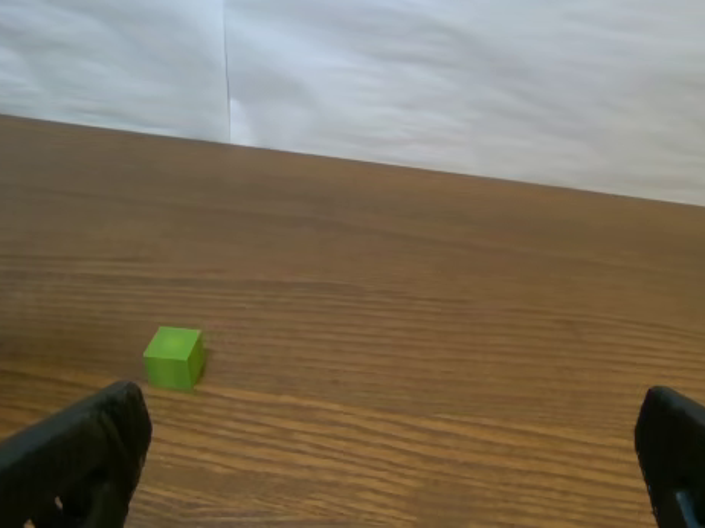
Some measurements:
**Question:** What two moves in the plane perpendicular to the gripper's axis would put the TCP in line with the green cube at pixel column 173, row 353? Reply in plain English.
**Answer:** To line the gripper up with the green cube at pixel column 173, row 353 in its own frame, it should move 13.5 cm to the left and 12.0 cm down.

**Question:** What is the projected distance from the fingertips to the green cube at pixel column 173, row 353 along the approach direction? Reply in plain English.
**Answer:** The fingertips would come level with the green cube at pixel column 173, row 353 after a forward move of 16.3 cm.

